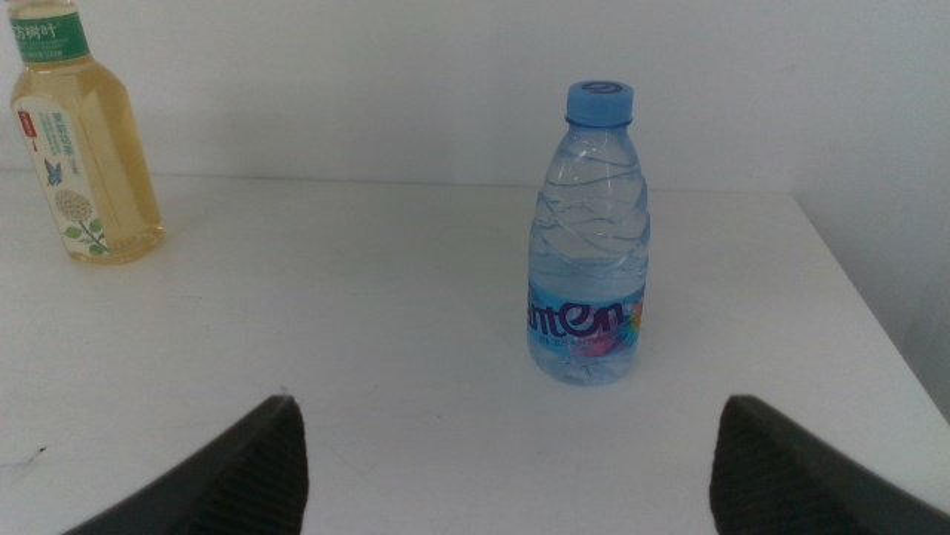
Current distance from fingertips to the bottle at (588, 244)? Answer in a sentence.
I estimate 23.4 centimeters.

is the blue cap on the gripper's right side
Yes.

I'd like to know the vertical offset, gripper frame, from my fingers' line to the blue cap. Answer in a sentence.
It's 4.0 centimeters up.

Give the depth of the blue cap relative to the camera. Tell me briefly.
Looks like 31.3 centimeters.

